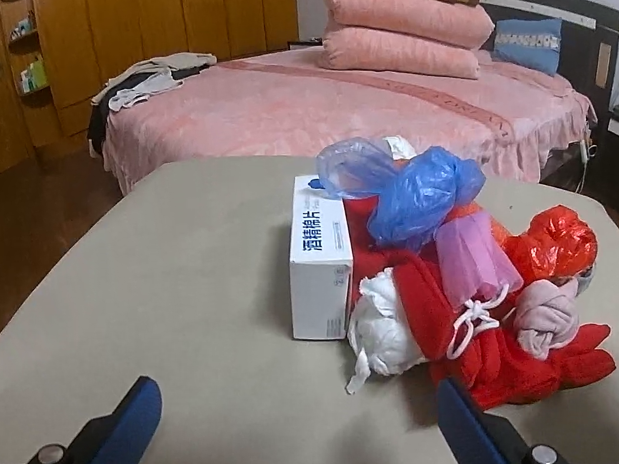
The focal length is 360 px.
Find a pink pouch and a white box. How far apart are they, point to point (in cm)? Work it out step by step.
Pink pouch: at (473, 259), depth ≈ 16.7 cm
White box: at (320, 276), depth ≈ 17.8 cm
Offset across the image ≈ 7.8 cm
Depth offset = 17.8 - 16.7 = 1.1 cm
Straight-line distance = sqrt(offset across the image^2 + depth offset^2) = sqrt(7.8^2 + 1.1^2) = 7.9 cm
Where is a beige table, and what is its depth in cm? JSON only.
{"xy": [190, 311], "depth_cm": 23.4}
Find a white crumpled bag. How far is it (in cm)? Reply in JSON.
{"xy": [382, 335], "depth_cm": 16.9}
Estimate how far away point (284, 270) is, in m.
0.260
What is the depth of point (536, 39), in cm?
121.5
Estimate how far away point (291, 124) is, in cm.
64.9
